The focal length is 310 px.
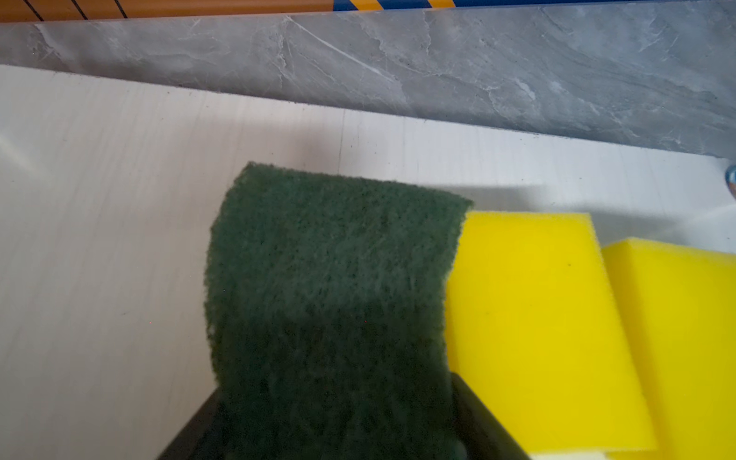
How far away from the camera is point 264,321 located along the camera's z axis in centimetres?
8.0

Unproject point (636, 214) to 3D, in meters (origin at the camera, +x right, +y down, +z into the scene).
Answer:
(0.148, -0.009, 0.187)

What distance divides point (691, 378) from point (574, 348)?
43mm

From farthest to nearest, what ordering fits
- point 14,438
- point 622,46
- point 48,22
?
point 622,46
point 48,22
point 14,438

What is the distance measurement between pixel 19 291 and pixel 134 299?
1.90 inches

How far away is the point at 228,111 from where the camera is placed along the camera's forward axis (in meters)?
0.166

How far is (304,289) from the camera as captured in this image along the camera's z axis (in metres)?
0.083

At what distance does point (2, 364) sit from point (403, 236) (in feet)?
0.541

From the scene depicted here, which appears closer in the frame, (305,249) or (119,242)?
(305,249)

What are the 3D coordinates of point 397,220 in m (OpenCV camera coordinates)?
(0.008, -0.003, 0.091)

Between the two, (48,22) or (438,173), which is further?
(48,22)

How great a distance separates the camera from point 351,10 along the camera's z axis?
0.319m

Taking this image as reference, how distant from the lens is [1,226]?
13.0cm

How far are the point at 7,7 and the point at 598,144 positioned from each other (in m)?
0.480

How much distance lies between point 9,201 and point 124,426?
0.373ft

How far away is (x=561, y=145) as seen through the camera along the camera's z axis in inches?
7.62

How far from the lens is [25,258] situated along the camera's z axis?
0.128 m

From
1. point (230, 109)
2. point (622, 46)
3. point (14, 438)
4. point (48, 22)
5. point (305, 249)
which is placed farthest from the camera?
point (622, 46)

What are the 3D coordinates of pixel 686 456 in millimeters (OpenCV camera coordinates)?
(109, 73, 122)

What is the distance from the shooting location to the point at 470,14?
1.036 feet

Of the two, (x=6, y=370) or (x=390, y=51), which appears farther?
(x=390, y=51)

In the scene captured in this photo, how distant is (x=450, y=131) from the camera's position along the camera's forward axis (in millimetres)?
184

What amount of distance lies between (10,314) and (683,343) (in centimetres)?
27.2
